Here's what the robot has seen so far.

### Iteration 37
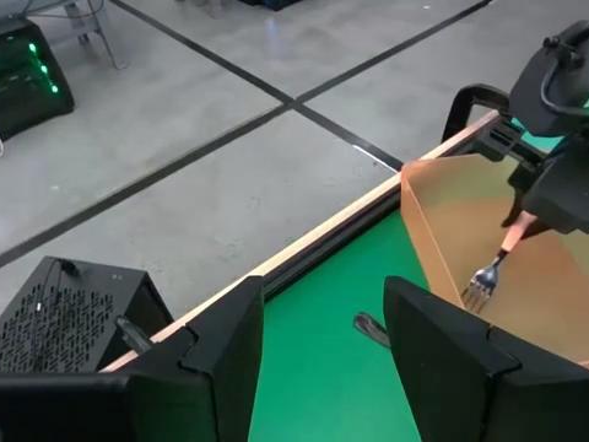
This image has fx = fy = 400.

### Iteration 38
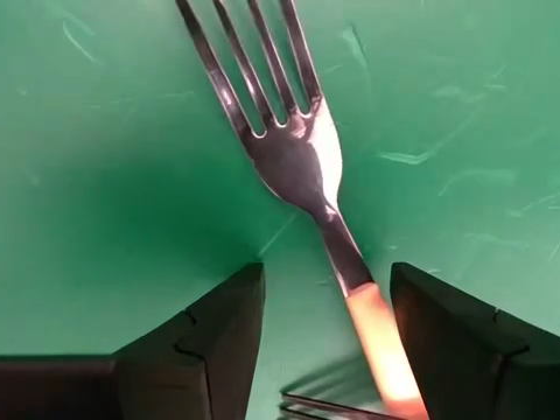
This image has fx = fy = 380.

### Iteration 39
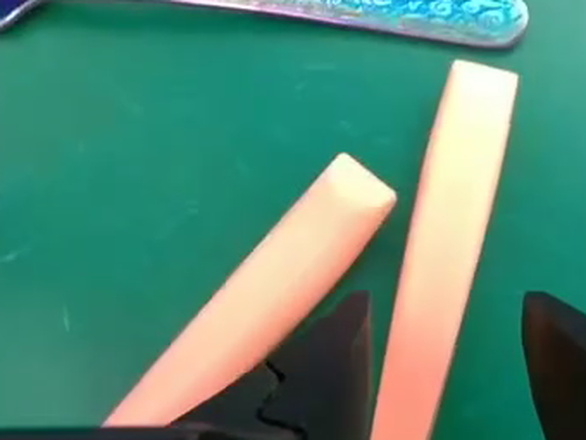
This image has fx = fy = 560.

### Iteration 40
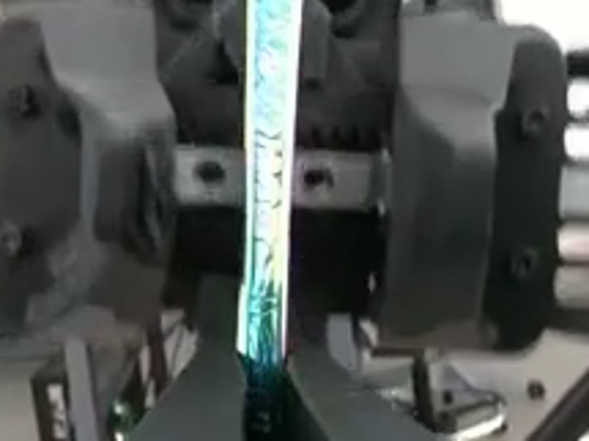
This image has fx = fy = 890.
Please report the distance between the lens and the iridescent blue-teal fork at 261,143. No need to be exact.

10 centimetres

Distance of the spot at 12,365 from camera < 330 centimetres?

No

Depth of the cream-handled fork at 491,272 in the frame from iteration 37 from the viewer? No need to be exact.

43 centimetres

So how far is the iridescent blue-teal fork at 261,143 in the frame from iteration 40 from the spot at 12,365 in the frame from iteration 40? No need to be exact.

456 centimetres

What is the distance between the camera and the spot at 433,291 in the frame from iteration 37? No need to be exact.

42 centimetres

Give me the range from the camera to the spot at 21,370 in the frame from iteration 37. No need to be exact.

68 centimetres

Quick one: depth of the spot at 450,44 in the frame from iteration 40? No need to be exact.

16 centimetres

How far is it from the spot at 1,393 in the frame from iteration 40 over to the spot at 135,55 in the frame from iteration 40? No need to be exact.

408 centimetres

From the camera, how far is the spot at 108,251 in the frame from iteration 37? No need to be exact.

158 centimetres

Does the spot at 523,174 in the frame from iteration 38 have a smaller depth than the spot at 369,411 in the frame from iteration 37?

Yes

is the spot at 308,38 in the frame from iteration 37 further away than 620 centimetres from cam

No

